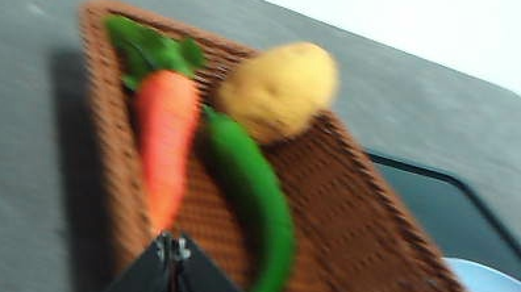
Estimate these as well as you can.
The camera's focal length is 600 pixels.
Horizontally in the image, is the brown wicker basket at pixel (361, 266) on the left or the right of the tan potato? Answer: right
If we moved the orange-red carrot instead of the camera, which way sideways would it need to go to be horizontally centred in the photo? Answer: right
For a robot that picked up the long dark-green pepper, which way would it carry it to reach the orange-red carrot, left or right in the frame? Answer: left
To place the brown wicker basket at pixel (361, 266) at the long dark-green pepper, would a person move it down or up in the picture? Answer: up
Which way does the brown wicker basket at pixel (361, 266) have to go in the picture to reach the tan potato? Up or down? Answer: up
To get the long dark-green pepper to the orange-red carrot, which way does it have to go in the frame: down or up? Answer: up
